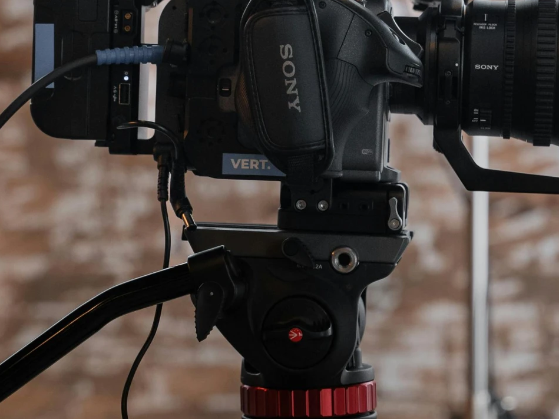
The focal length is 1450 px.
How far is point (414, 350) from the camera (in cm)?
173.6
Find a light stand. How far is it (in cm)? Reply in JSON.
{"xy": [476, 324], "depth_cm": 153.8}
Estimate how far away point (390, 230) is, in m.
0.98
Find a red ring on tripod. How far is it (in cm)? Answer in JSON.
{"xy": [307, 401], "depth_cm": 96.4}
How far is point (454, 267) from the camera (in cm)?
174.8
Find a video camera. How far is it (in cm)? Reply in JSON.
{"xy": [376, 62], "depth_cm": 96.3}
